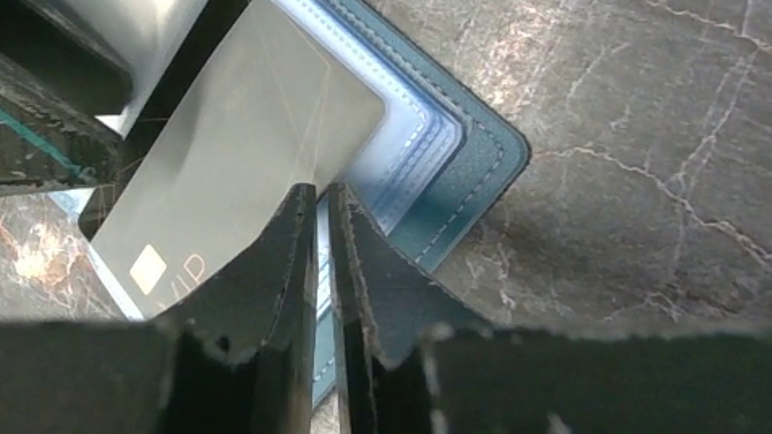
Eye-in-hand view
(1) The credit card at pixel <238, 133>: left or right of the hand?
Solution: left
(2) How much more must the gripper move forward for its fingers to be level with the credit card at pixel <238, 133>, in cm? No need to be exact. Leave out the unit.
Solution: 2
